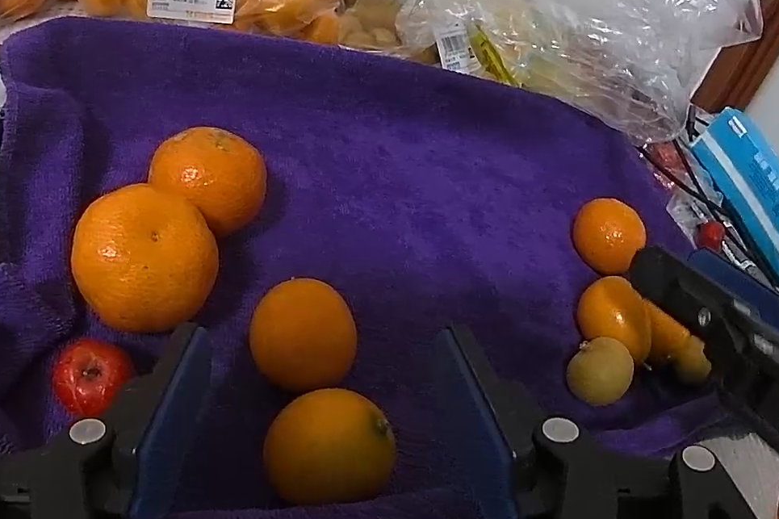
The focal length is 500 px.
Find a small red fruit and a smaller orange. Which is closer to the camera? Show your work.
Small red fruit: pixel (91, 374), depth ≈ 11.3 cm
Smaller orange: pixel (303, 334), depth ≈ 13.4 cm
Depths: 11.3 < 13.4
Answer: small red fruit
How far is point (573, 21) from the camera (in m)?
0.26
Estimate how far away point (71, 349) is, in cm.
11.5
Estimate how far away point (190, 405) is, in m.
0.09
